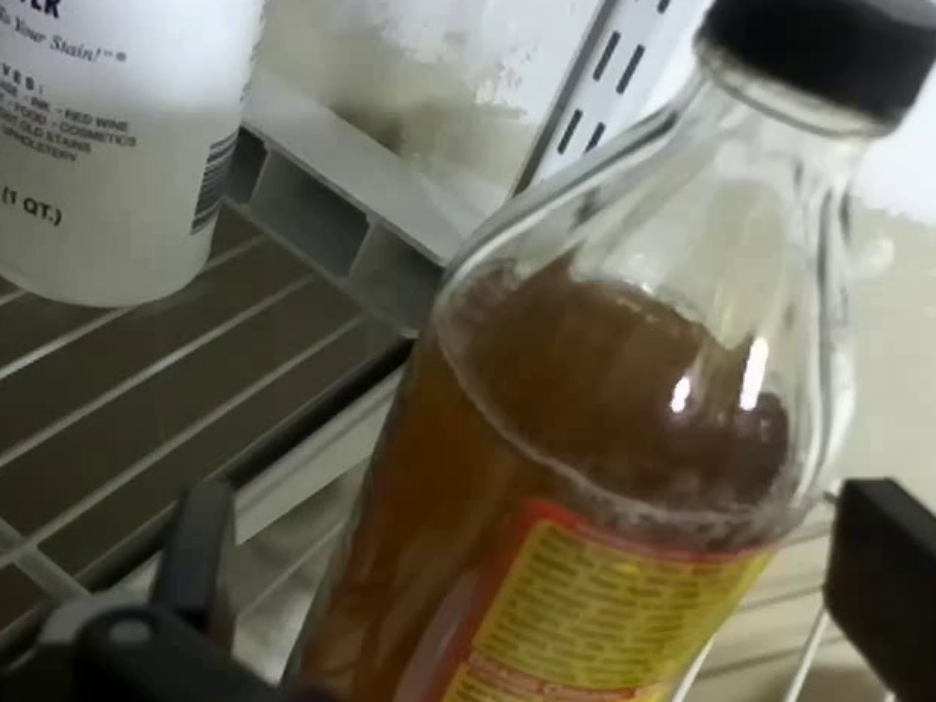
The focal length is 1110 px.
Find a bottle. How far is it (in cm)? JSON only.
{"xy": [624, 394], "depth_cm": 16.4}
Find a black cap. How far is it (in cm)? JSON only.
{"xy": [827, 28], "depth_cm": 14.5}
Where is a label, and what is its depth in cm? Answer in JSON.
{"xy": [590, 622], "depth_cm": 17.4}
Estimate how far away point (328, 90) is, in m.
0.486
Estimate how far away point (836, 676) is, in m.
0.466
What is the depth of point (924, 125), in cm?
36.1
